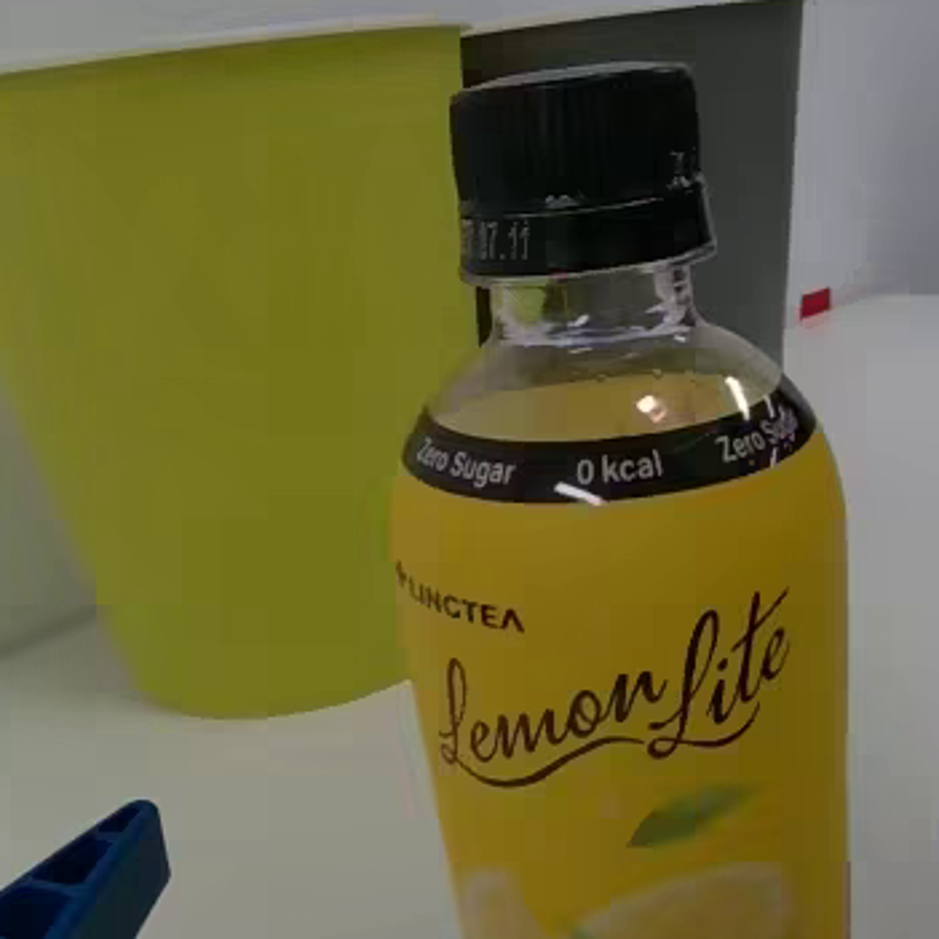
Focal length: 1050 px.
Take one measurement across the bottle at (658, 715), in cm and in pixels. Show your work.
Physical size ≈ 5.8 cm
Edges: (421, 732), (845, 703)
Size in pixels = √((845 − 421)² + (732 − 703)²) = 425 px
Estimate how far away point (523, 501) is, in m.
0.120
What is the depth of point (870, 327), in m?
0.802
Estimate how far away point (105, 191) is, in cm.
30.1
